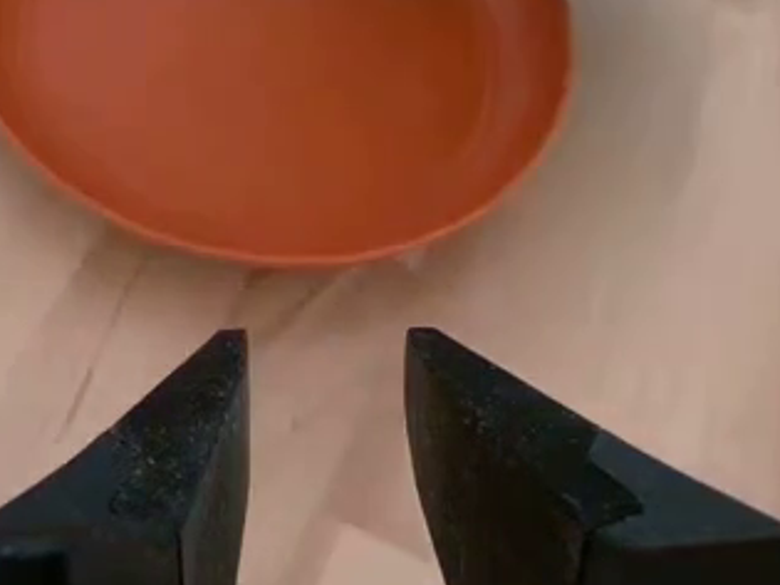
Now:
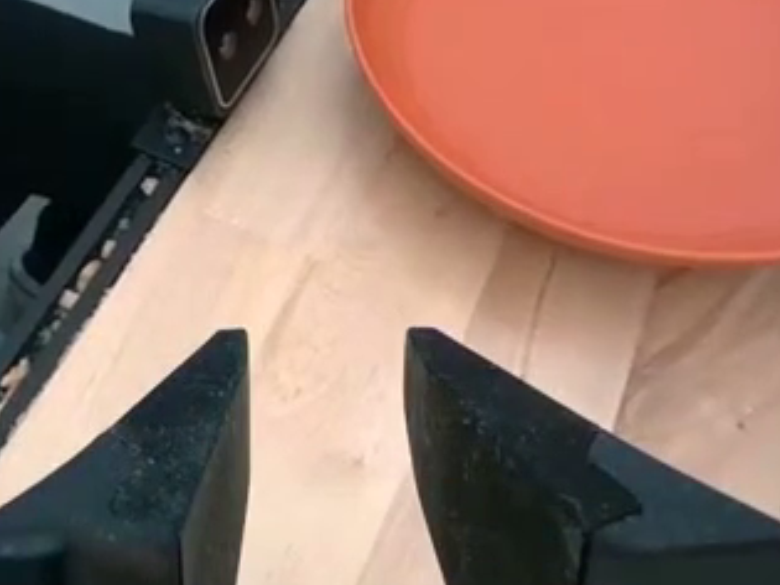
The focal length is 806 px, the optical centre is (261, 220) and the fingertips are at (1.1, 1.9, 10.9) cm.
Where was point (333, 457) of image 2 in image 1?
out of view
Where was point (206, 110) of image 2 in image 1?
out of view
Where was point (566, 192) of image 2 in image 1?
[162, 196]
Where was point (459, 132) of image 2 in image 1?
[66, 118]
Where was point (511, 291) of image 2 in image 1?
[96, 285]
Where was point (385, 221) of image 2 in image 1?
out of view
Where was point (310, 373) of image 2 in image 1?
out of view
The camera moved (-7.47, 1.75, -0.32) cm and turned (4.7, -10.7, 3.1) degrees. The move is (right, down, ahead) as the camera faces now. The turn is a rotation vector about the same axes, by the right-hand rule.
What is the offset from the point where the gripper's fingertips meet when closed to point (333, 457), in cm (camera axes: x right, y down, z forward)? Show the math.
Same point in image 1: out of view, so can't triangulate
Depth: about 21.3 cm
Right of the camera = (x - centre x) * depth / focal length = (333 - 261) * 21.3 / 806 = 1.9 cm
Down from the camera = (y - centre y) * depth / focal length = (457 - 220) * 21.3 / 806 = 6.3 cm
From the fingertips = (right, down, depth) - fingertips = (1.9, 6.3, 21.3) - (1.1, 1.9, 10.9) = (0.8, 4.4, 10.4) cm
Between the fingers? no
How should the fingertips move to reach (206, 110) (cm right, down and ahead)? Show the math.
Same point in image 1: out of view, so can't triangulate
Depth: about 26.4 cm
Right of the camera = (x - centre x) * depth / focal length = (206 - 261) * 26.4 / 806 = -1.8 cm
Down from the camera = (y - centre y) * depth / focal length = (110 - 220) * 26.4 / 806 = -3.6 cm
From the fingertips = (right, down, depth) - fingertips = (-1.8, -3.6, 26.4) - (1.1, 1.9, 10.9) = (-2.9, -5.5, 15.5) cm
Between the fingers? no
